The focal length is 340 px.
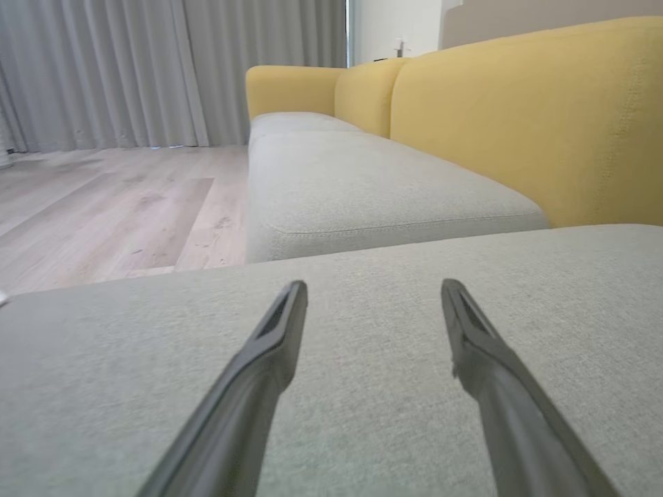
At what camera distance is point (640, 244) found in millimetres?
352

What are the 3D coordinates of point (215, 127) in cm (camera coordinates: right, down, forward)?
(-108.1, -113.9, 335.8)

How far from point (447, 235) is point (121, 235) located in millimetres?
1315

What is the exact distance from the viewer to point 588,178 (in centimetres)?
57.6

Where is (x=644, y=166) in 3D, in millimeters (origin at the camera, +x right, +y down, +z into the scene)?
(554, -150, 532)

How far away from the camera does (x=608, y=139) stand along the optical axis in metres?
0.537

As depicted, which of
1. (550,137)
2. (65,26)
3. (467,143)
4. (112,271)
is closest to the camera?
(550,137)

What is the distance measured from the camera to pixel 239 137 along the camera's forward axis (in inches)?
134.93

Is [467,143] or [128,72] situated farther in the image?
[128,72]

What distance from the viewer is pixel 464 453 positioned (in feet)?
0.450

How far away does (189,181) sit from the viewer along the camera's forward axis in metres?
2.154

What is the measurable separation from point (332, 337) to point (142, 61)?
3.631 m

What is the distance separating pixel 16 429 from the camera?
166 mm

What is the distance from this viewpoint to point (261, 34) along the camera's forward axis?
314.8cm

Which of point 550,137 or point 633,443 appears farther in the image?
point 550,137

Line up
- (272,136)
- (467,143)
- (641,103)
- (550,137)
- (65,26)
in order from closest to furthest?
(641,103)
(550,137)
(467,143)
(272,136)
(65,26)

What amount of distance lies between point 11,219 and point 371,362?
2001mm

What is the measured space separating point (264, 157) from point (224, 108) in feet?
8.672

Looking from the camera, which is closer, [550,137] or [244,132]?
[550,137]

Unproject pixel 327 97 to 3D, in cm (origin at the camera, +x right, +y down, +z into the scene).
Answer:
(-2.7, -113.4, 259.9)

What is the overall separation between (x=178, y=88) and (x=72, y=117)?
3.021ft

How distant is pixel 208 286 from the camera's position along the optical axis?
0.294 meters

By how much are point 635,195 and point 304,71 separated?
246.3cm
